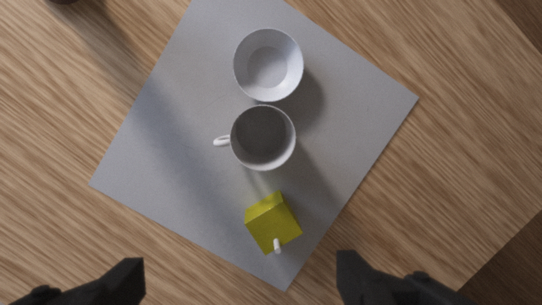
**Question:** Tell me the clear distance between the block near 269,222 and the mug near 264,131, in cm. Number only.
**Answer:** 6.4

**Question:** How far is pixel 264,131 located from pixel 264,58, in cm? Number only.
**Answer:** 12.1

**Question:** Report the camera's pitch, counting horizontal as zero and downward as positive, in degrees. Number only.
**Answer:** 80

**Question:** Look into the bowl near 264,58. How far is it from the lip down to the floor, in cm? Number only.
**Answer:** 2.6

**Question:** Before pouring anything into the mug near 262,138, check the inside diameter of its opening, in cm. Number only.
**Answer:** 8.8

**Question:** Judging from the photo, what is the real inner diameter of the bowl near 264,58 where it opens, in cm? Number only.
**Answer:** 10.8

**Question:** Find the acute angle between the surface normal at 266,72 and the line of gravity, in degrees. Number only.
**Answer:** 0

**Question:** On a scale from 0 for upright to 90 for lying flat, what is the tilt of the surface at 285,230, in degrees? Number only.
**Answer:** 90

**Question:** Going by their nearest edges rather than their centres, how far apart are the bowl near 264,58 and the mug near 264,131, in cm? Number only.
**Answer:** 0.5

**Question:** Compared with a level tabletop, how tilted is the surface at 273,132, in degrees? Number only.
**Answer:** 0

